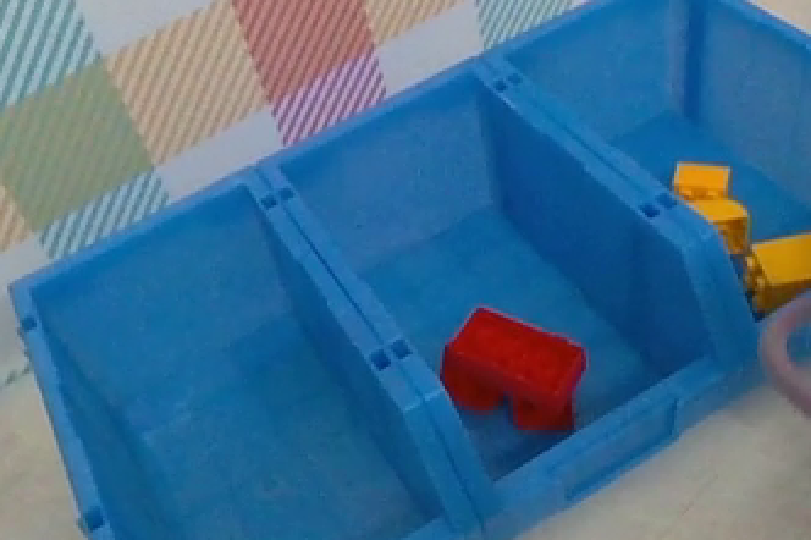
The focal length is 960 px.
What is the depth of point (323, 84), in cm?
67.1
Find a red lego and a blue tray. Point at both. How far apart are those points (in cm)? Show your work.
Red lego: at (499, 357), depth ~ 49.8 cm
Blue tray: at (277, 467), depth ~ 53.8 cm
Gap across the image ~ 13.7 cm
Depth gap = 53.8 - 49.8 = 4.0 cm
Distance = sqrt(gap across the image**2 + depth gap**2) = sqrt(13.7**2 + 4.0**2) = 14.3 cm
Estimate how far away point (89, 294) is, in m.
0.535
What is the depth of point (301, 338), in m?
0.596
